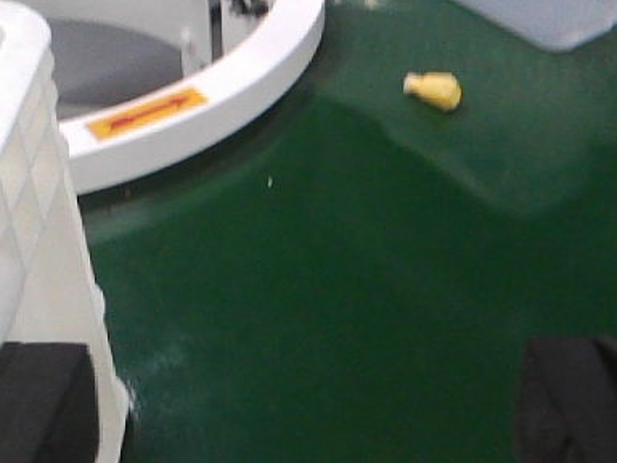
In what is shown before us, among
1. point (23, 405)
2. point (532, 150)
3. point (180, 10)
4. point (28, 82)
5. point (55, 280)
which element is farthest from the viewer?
point (180, 10)

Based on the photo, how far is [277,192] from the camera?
1.792ft

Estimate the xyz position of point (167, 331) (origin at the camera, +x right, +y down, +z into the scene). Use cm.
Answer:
(-8.0, 5.7, 45.5)

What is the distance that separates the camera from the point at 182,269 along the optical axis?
1.610 ft

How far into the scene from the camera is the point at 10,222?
0.771 ft

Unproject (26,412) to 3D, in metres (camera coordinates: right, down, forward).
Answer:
(-0.034, 0.022, 0.099)

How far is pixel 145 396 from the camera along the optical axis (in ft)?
1.39

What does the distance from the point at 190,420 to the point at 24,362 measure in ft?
1.04

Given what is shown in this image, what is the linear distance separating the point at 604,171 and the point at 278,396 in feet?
0.99

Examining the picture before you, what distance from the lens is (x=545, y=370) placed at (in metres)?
0.11

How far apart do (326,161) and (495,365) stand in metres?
0.20

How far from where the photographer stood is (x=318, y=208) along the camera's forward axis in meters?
0.54

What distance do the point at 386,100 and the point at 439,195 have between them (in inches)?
4.63

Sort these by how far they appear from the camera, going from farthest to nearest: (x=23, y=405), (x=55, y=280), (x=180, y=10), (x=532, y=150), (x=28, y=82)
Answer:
(x=180, y=10) → (x=532, y=150) → (x=55, y=280) → (x=28, y=82) → (x=23, y=405)

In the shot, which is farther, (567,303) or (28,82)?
(567,303)

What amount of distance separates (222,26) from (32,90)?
0.46 m

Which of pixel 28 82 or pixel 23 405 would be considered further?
pixel 28 82

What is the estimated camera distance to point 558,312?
0.48 meters

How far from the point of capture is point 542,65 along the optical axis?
67.0 cm

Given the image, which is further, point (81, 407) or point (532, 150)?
point (532, 150)

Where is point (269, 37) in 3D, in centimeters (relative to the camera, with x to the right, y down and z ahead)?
(-2.8, -14.0, 56.6)

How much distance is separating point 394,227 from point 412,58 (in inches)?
8.32

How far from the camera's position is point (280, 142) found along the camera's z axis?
0.59 metres
